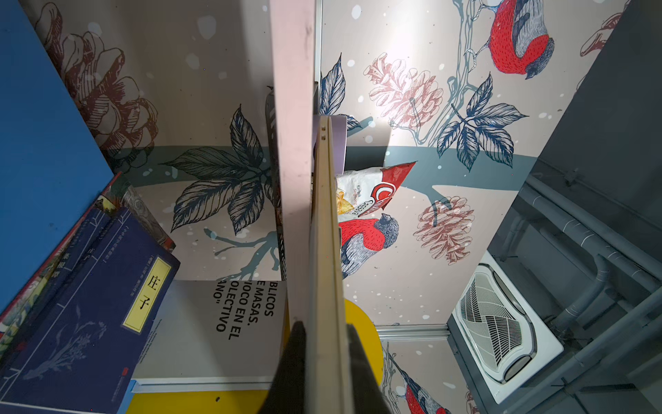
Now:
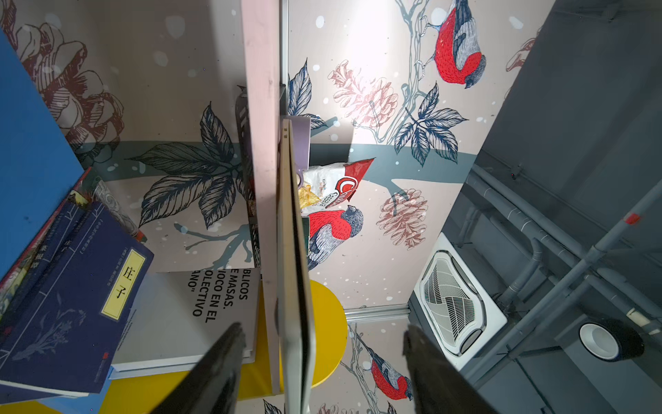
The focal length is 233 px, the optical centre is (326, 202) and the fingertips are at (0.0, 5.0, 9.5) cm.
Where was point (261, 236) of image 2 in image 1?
[286, 247]
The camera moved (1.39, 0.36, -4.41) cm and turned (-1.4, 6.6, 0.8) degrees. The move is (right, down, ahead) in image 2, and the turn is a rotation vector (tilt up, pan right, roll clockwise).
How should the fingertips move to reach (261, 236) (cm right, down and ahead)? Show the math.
In image 1: (286, 247)
Lens distortion: small
Corrected for the turn = (286, 247) rotated by (1.4, -6.6, -0.8) degrees = (259, 243)
Disparity in y = 243 − 236 = 7 px, too small to triangulate
Depth by eye ≈ 16.1 cm
Right of the camera = (x − centre x) × depth / focal length = (261 − 326) × 16.1 / 233 = -4.5 cm
Down from the camera = (y − centre y) × depth / focal length = (236 − 202) × 16.1 / 233 = 2.3 cm
Offset = (right, down, depth) − fingertips = (-4.5, 2.3, 16.1) − (0.0, 5.0, 9.5) = (-4.5, -2.7, 6.6) cm
Would closing now pinch that exact spot? no
